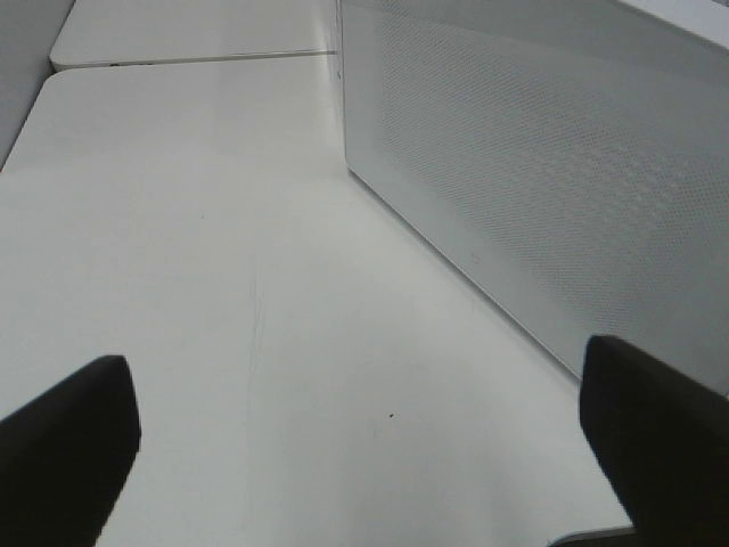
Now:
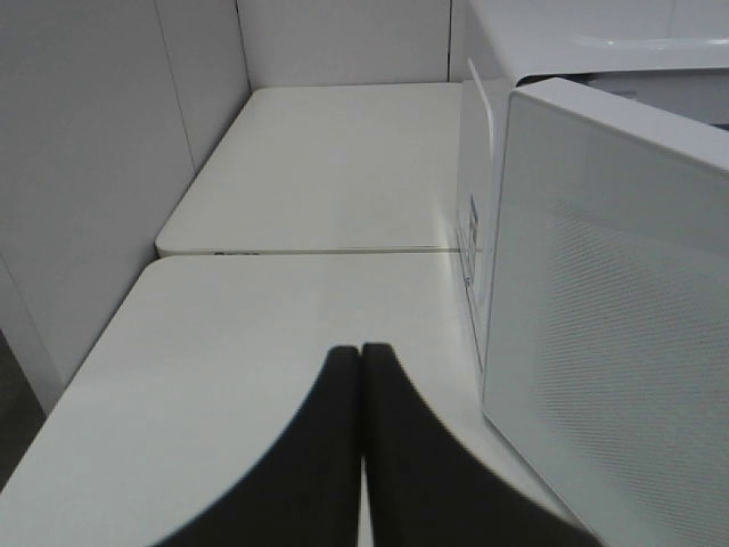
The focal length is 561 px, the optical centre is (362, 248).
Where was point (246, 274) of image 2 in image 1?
[143, 81]
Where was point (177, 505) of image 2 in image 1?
[115, 247]
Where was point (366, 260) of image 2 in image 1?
[253, 65]
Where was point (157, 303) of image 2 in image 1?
[64, 110]
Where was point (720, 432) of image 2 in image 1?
[468, 124]
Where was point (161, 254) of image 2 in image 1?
[57, 68]
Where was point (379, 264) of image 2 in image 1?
[265, 68]
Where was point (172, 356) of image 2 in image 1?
[87, 150]
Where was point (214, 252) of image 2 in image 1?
[109, 64]
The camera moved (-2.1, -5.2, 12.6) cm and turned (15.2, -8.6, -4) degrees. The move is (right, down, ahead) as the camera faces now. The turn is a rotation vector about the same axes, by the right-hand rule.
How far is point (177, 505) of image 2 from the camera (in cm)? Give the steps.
Match in image 1: (115, 247)
Lens distortion: small
Corrected for the turn = (115, 247) rotated by (-15.2, 8.6, 4) degrees = (200, 381)
Disparity in y = 381 - 505 = -124 px
Pixels from centre = 381 - 248 = 133 px
Depth = (focal length · move down - pixels from centre · move ahead) / disparity = (561 · (-5.2) - 133 · 12.6) / (-124) = (-2917.2 - 1675.8) / (-124) = -4593 / (-124) = 37.0 cm
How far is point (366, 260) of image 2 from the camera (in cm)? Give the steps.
Match in image 1: (253, 65)
Lens distortion: small
Corrected for the turn = (253, 65) rotated by (-15.2, 8.6, 4) degrees = (349, 218)
Disparity in y = 218 - 260 = -42 px
Pixels from centre = 218 - 248 = -30 px
Depth = (focal length · move down - pixels from centre · move ahead) / disparity = (561 · (-5.2) - (-30) · 12.6) / (-42) = (-2917.2 - (-378)) / (-42) = -2539.2 / (-42) = 60.5 cm
